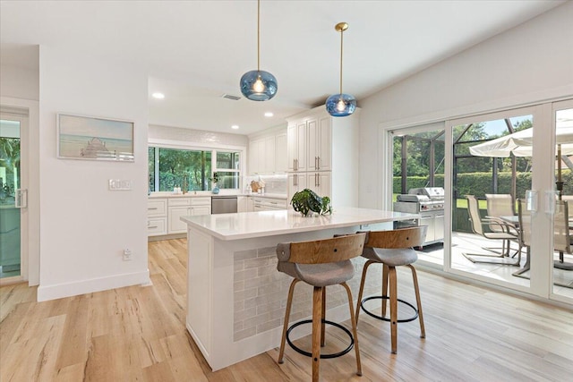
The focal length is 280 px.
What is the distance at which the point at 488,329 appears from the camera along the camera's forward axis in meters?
2.30

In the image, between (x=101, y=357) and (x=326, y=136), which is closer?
(x=101, y=357)

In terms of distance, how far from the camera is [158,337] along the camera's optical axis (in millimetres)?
2145

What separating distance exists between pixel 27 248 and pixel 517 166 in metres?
5.75

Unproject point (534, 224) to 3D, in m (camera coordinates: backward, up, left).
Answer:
(-2.93, -0.35, -2.61)

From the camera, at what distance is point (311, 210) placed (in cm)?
234

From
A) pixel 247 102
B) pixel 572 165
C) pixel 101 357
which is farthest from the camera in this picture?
pixel 247 102

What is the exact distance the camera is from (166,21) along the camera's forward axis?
8.59 feet

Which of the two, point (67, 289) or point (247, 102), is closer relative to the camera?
point (67, 289)

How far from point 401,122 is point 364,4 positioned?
75.8 inches

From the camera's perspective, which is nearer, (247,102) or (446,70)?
(446,70)

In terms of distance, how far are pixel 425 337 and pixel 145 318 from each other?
2352 millimetres

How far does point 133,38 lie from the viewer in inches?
110

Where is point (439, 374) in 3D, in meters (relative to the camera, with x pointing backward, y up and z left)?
(-1.76, -1.16, -0.97)

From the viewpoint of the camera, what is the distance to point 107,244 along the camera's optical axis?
312 centimetres

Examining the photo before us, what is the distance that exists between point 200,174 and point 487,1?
5.80 metres

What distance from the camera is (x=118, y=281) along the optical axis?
10.4 feet

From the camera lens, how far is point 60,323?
2.36 m

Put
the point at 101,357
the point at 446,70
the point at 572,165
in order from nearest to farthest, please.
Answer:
the point at 101,357
the point at 572,165
the point at 446,70

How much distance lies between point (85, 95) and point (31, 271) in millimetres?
2157

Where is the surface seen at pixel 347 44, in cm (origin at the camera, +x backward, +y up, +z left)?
(-313, 165, -69)

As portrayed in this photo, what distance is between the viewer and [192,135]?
637 cm

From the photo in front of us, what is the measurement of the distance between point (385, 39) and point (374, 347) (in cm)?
305
